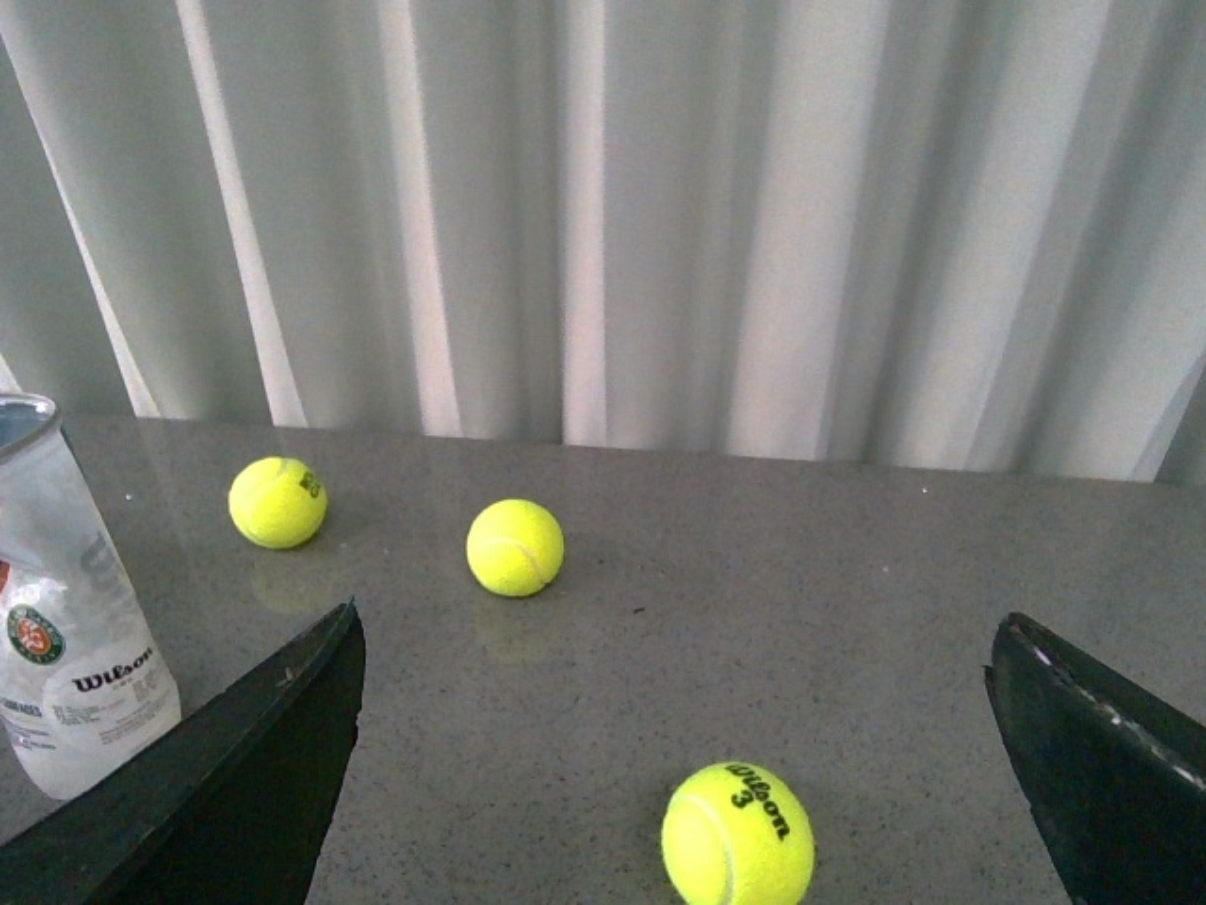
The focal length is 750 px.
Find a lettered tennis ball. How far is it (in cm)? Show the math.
Position in the image: (739, 847)
Edge pixels: (662, 833), (811, 833)
Size in pixels = 811 - 662 = 149 px
Physical size ≈ 6.4 cm
Depth = focal length × physical size / size in pixels = 750 × 6.4 / 149 = 32.2 cm
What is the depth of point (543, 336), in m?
0.700
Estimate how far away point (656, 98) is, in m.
0.570
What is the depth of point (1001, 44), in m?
0.553
